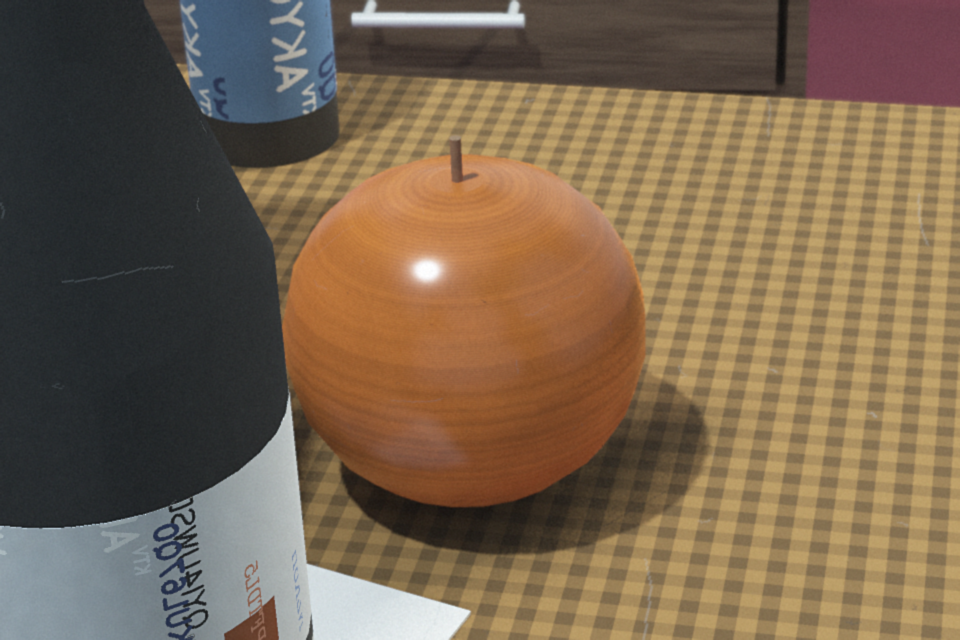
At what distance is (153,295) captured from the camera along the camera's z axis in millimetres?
287

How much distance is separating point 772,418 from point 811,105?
17.7 cm

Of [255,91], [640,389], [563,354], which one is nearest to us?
[563,354]

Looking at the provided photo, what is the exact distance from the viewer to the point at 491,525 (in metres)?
0.489

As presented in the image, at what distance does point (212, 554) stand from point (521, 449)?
160 mm

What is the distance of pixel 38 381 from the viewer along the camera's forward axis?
0.285m

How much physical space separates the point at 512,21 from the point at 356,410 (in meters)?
1.236

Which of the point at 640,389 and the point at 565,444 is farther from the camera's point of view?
the point at 640,389

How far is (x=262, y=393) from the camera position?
308 millimetres

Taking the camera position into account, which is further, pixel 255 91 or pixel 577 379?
pixel 255 91

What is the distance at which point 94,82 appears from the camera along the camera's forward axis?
0.281 m

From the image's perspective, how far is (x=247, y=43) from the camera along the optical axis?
2.060ft

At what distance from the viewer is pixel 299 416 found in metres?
0.531

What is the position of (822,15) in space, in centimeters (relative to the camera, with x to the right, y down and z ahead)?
(42.7, -38.0, 269.9)

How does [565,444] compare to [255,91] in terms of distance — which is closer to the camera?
[565,444]

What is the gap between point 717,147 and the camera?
2.127ft

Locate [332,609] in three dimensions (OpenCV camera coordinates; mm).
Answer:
(-32, 62, 463)

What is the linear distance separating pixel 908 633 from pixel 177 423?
0.209 metres

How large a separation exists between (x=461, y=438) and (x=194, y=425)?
164mm

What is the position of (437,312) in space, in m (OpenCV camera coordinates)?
(-0.009, -0.002, 0.449)

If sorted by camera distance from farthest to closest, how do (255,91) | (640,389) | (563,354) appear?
(255,91) > (640,389) > (563,354)

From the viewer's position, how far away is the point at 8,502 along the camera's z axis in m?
0.295

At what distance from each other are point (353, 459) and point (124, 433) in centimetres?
18.4
